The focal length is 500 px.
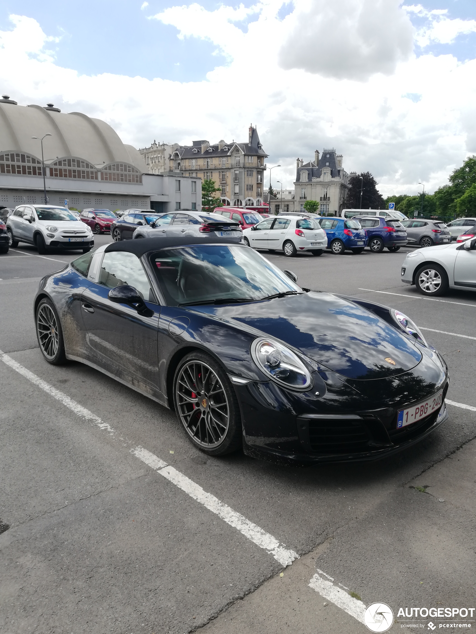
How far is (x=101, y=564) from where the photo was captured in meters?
2.37

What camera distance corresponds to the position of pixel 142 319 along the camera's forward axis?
3867mm

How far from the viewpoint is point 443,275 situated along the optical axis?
10258mm

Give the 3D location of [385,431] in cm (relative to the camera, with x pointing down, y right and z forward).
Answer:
(67, 87, 294)

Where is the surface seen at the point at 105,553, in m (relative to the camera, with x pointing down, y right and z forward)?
(1.16, -0.64, 2.44)

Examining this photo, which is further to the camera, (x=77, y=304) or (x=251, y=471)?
(x=77, y=304)

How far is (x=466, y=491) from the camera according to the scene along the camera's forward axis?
119 inches

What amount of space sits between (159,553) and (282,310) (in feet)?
6.45

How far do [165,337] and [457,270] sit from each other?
8.11 m

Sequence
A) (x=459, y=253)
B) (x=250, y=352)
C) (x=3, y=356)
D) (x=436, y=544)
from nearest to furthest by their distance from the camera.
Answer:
1. (x=436, y=544)
2. (x=250, y=352)
3. (x=3, y=356)
4. (x=459, y=253)

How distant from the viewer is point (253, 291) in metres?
4.16

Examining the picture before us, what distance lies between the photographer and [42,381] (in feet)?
15.7

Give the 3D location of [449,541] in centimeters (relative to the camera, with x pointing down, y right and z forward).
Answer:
(115, 108, 255)

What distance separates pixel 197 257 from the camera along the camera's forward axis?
4277mm

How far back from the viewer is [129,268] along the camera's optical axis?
14.1 ft

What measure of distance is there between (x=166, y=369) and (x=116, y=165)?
74653 millimetres

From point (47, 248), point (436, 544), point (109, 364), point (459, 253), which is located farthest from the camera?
point (47, 248)

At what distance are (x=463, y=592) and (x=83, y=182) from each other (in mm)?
73237

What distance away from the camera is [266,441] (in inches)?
117

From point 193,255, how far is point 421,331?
4196mm

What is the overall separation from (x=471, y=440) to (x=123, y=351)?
2.75 m

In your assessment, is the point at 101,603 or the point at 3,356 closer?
the point at 101,603

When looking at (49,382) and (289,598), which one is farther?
(49,382)
